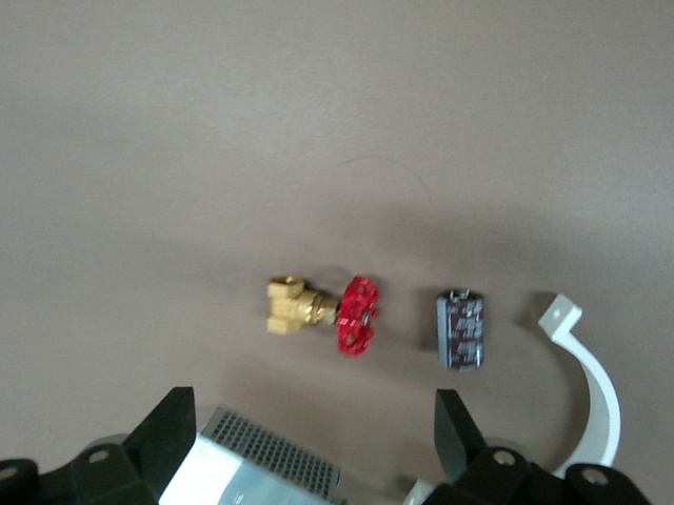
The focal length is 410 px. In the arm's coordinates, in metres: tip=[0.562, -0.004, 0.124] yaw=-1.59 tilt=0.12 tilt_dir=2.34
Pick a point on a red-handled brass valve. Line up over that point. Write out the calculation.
Red-handled brass valve: pixel (296, 305)
Going straight down, the gripper lands at: (335, 336)
Offset right in the picture ≈ -0.027 m
Offset up in the picture ≈ 0.011 m
Picture right, in the arm's axes = (cos(yaw), sin(yaw)) = (cos(-1.59), sin(-1.59)) = (-0.019, -1.000)
Picture up, in the arm's axes = (-sin(yaw), cos(yaw)) = (1.000, -0.019)
Move = offset right * picture right + offset up * picture up = -0.027 * (-0.019, -1.000) + 0.011 * (1.000, -0.019) = (0.012, 0.027) m
Goal = tip + move = (0.562, -0.004) + (0.012, 0.027) = (0.574, 0.023) m
Distance to move = sqrt(0.012^2 + 0.027^2) = 0.030 m
Lined up before the move (within 0.02 m)? 0.030 >= 0.02, so no
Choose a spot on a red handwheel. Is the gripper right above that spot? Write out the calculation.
Red handwheel: pixel (356, 312)
Going straight down, the gripper lands at: (335, 336)
Offset right in the picture ≈ 0.013 m
Offset up in the picture ≈ 0.013 m
Picture right, in the arm's axes = (cos(yaw), sin(yaw)) = (cos(-1.59), sin(-1.59)) = (-0.019, -1.000)
Picture up, in the arm's axes = (-sin(yaw), cos(yaw)) = (1.000, -0.019)
Move = offset right * picture right + offset up * picture up = 0.013 * (-0.019, -1.000) + 0.013 * (1.000, -0.019) = (0.013, -0.013) m
Goal = tip + move = (0.562, -0.004) + (0.013, -0.013) = (0.575, -0.017) m
Distance to move = sqrt(0.013^2 + (-0.013)^2) = 0.018 m
Lined up (within 0.02 m)? 0.018 < 0.02, so yes
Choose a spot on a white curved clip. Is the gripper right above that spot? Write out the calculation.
White curved clip: pixel (597, 446)
Going straight down, the gripper lands at: (335, 336)
Offset right in the picture ≈ 0.175 m
Offset up in the picture ≈ -0.089 m
Picture right, in the arm's axes = (cos(yaw), sin(yaw)) = (cos(-1.59), sin(-1.59)) = (-0.019, -1.000)
Picture up, in the arm's axes = (-sin(yaw), cos(yaw)) = (1.000, -0.019)
Move = offset right * picture right + offset up * picture up = 0.175 * (-0.019, -1.000) + (-0.089) * (1.000, -0.019) = (-0.092, -0.173) m
Goal = tip + move = (0.562, -0.004) + (-0.092, -0.173) = (0.470, -0.177) m
Distance to move = sqrt((-0.092)^2 + (-0.173)^2) = 0.196 m
Lined up (within 0.02 m)? 0.196 >= 0.02, so no
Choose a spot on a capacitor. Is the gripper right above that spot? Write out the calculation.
Capacitor: pixel (459, 305)
Going straight down, the gripper lands at: (335, 336)
Offset right in the picture ≈ 0.077 m
Offset up in the picture ≈ 0.013 m
Picture right, in the arm's axes = (cos(yaw), sin(yaw)) = (cos(-1.59), sin(-1.59)) = (-0.019, -1.000)
Picture up, in the arm's axes = (-sin(yaw), cos(yaw)) = (1.000, -0.019)
Move = offset right * picture right + offset up * picture up = 0.077 * (-0.019, -1.000) + 0.013 * (1.000, -0.019) = (0.012, -0.077) m
Goal = tip + move = (0.562, -0.004) + (0.012, -0.077) = (0.574, -0.081) m
Distance to move = sqrt(0.012^2 + (-0.077)^2) = 0.078 m
Lined up (within 0.02 m)? 0.078 >= 0.02, so no
